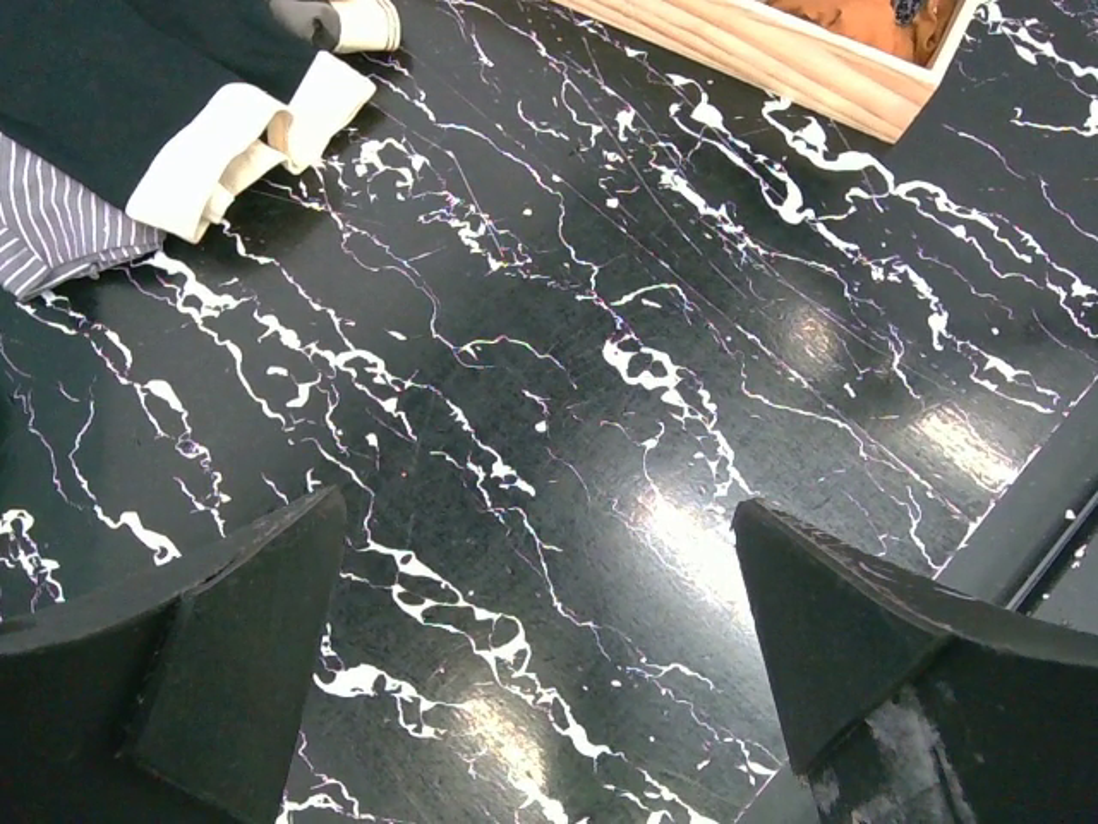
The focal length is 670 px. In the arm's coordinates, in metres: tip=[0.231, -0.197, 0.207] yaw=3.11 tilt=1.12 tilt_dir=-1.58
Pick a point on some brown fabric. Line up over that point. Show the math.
Brown fabric: pixel (917, 42)
Where the gripper would land: (564, 553)
Gap right in the picture ≈ 0.195 m
Gap up in the picture ≈ 0.275 m
Picture right, in the arm's axes = (cos(yaw), sin(yaw)) = (cos(3.11), sin(3.11)) = (-1.000, 0.032)
Picture up, in the arm's axes = (-sin(yaw), cos(yaw)) = (-0.032, -1.000)
Move = gap right × picture right + gap up × picture up = 0.195 × (-1.000, 0.032) + 0.275 × (-0.032, -1.000) = (-0.204, -0.269) m
Target = tip + move = (0.231, -0.197) + (-0.204, -0.269) = (0.027, -0.466) m
Length of the move = √((-0.204)² + (-0.269)²) = 0.338 m
Lined up before the move (within 0.02 m)? 0.338 ≥ 0.02, so no
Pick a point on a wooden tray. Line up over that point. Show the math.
Wooden tray: pixel (786, 55)
Where the gripper would land: (564, 553)
Gap right in the picture ≈ 0.123 m
Gap up in the picture ≈ 0.266 m
Picture right, in the arm's axes = (cos(yaw), sin(yaw)) = (cos(3.11), sin(3.11)) = (-1.000, 0.032)
Picture up, in the arm's axes = (-sin(yaw), cos(yaw)) = (-0.032, -1.000)
Move = gap right × picture right + gap up × picture up = 0.123 × (-1.000, 0.032) + 0.266 × (-0.032, -1.000) = (-0.132, -0.262) m
Target = tip + move = (0.231, -0.197) + (-0.132, -0.262) = (0.099, -0.459) m
Length of the move = √((-0.132)² + (-0.262)²) = 0.293 m
Lined up before the move (within 0.02 m)? 0.293 ≥ 0.02, so no
